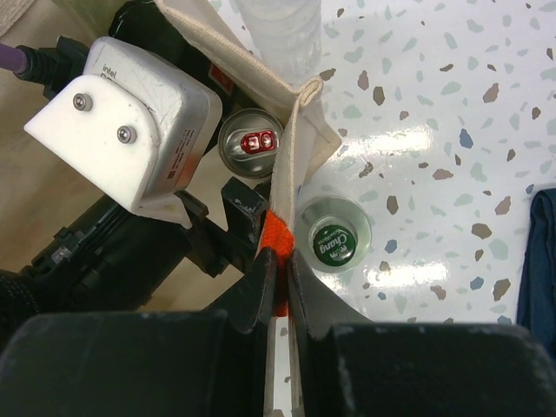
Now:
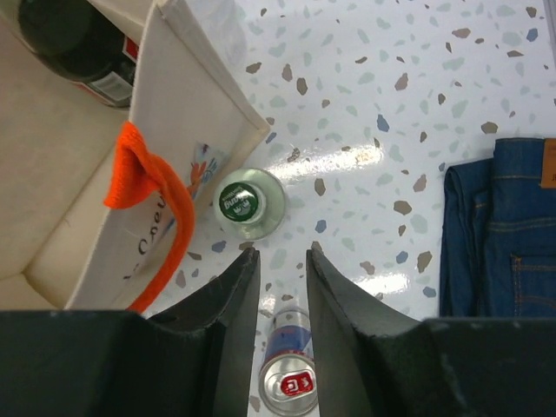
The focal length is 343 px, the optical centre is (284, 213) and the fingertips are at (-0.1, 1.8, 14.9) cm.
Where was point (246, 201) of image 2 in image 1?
[343, 246]
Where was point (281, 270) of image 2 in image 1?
[347, 289]
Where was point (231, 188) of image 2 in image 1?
[328, 231]
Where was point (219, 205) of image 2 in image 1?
[313, 247]
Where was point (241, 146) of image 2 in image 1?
[311, 161]
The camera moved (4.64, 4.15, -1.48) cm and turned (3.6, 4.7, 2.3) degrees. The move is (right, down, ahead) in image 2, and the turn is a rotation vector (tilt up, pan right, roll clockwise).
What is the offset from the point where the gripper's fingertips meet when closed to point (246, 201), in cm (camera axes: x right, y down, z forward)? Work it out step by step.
Same point in image 1: (343, 246)
Lens distortion: small
Corrected for the turn = (343, 246) rotated by (-3.6, -4.7, -2.3) degrees = (316, 266)
Parallax in x = 316 - 246 = 70 px
Pixels from centre = 316 - 284 = 32 px
Depth = (focal length × move right - pixels from centre × move ahead) / parallax = (343 × 4.64 - 32 × (-1.48)) / 70 = (1591.52 - (-47.36)) / 70 = 1638.88 / 70 = 23.4 cm
Right of the camera = (x - centre x) × depth / focal length = (246 - 284) × 23.4 / 343 = -2.6 cm
Down from the camera = (y - centre y) × depth / focal length = (201 - 213) × 23.4 / 343 = -0.8 cm
From the fingertips = (right, down, depth) - fingertips = (-2.6, -0.8, 23.4) - (-0.1, 1.8, 14.9) = (-2.5, -2.6, 8.5) cm
Would the fingertips close on that exact spot? no
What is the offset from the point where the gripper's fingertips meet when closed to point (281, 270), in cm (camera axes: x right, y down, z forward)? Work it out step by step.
Same point in image 1: (347, 289)
Lens distortion: small
Corrected for the turn = (347, 289) rotated by (-3.6, -4.7, -2.3) degrees = (322, 309)
Parallax in x = 322 - 281 = 41 px
Pixels from centre = 322 - 284 = 38 px
Depth = (focal length × move right - pixels from centre × move ahead) / parallax = (343 × 4.64 - 38 × (-1.48)) / 41 = (1591.52 - (-56.24)) / 41 = 1647.76 / 41 = 40.2 cm
Right of the camera = (x - centre x) × depth / focal length = (281 - 284) × 40.2 / 343 = -0.4 cm
Down from the camera = (y - centre y) × depth / focal length = (270 - 213) × 40.2 / 343 = 6.7 cm
From the fingertips = (right, down, depth) - fingertips = (-0.4, 6.7, 40.2) - (-0.1, 1.8, 14.9) = (-0.3, 4.9, 25.3) cm
Would the fingertips close on that exact spot? no
